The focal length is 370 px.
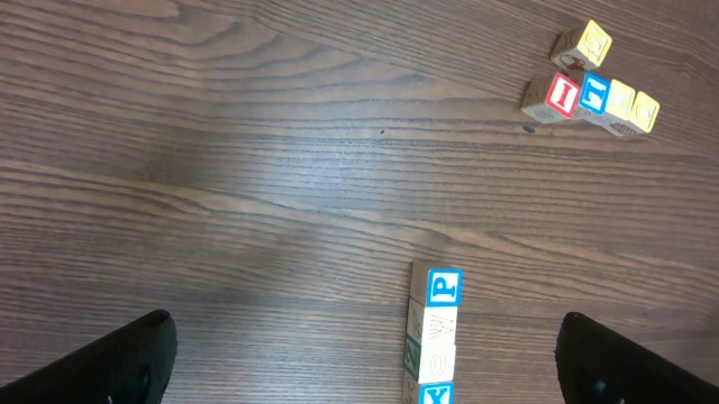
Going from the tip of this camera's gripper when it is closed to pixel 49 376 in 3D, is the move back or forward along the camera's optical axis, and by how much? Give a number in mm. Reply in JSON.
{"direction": "back", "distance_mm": 33}

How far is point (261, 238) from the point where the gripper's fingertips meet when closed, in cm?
18.9

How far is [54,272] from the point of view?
0.763ft

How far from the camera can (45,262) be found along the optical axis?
0.757 feet

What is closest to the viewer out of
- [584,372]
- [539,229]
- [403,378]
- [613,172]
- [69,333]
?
[584,372]

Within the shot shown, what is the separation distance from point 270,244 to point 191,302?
0.222ft

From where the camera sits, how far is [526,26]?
32.7cm

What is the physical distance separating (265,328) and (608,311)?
34.3cm

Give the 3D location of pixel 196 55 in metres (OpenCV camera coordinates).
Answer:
(-0.114, -0.102, 0.251)

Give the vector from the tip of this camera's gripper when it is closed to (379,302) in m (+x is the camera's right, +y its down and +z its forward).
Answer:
(0.016, 0.048, 0.204)

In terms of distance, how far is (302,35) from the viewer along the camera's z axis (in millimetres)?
271

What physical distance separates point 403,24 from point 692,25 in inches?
13.23

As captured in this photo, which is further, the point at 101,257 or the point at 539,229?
the point at 539,229

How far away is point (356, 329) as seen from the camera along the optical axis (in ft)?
0.967

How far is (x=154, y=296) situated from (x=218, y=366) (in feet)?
0.225

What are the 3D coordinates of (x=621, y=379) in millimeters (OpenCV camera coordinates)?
(51, 35, 70)

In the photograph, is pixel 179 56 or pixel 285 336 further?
pixel 285 336

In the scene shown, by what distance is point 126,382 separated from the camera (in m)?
0.076

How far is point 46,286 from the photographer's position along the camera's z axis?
0.761 feet

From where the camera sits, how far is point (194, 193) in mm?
255

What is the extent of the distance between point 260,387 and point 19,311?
163mm

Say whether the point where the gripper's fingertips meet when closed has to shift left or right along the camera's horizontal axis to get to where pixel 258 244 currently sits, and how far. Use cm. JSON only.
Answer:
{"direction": "left", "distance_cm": 7.4}

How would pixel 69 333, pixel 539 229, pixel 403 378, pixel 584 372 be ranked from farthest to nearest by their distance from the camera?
pixel 539 229, pixel 403 378, pixel 69 333, pixel 584 372

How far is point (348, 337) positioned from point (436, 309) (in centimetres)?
7.4

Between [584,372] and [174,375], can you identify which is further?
[174,375]

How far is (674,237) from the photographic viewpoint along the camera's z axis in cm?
39.6

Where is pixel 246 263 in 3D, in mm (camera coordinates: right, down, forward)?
(-84, 44, 267)
